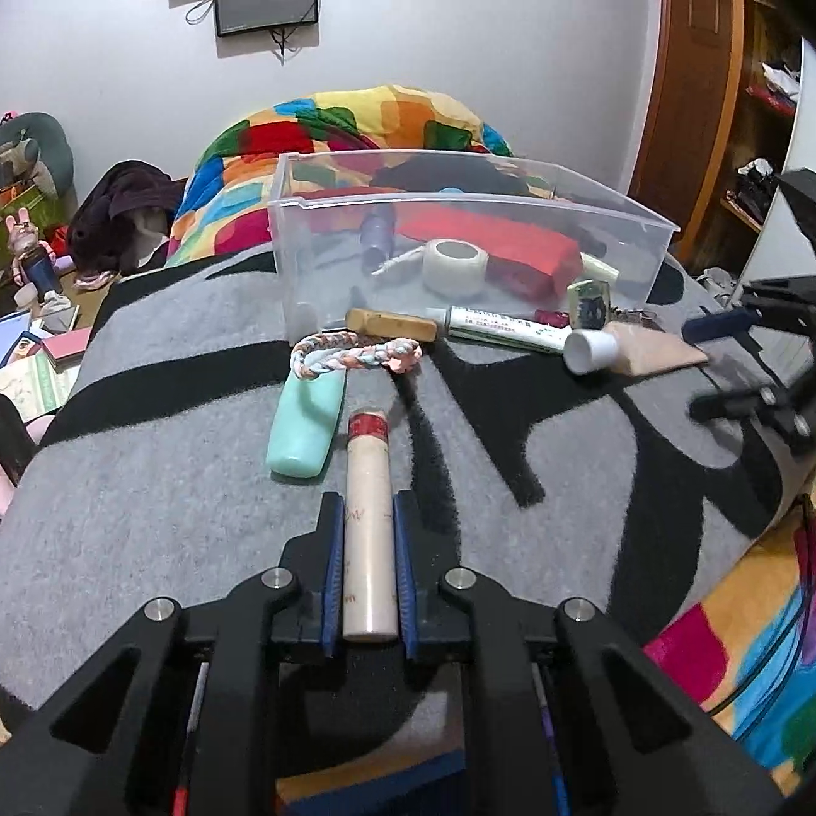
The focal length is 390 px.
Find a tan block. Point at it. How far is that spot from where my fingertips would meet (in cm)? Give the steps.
Where the fingertips would meet: pixel (370, 508), depth ≈ 13.1 cm
Tan block: pixel (393, 325), depth ≈ 17.7 cm
Ahead = object depth − fingertip depth = 17.7 − 13.1 = 4.6 cm
Right of the fingertips ≈ 1.0 cm
Down from the fingertips ≈ -7.3 cm
Total distance = √(ahead² + right² + down²) = √(4.6² + 1.0² + (-7.3)²) = 8.7 cm
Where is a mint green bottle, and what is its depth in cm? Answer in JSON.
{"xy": [305, 424], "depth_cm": 14.2}
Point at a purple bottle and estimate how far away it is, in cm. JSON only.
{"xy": [379, 237], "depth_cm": 16.6}
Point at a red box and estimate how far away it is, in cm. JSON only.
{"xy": [488, 249], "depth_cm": 18.0}
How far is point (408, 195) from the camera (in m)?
0.15
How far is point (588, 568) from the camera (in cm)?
10.9
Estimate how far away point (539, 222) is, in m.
0.17
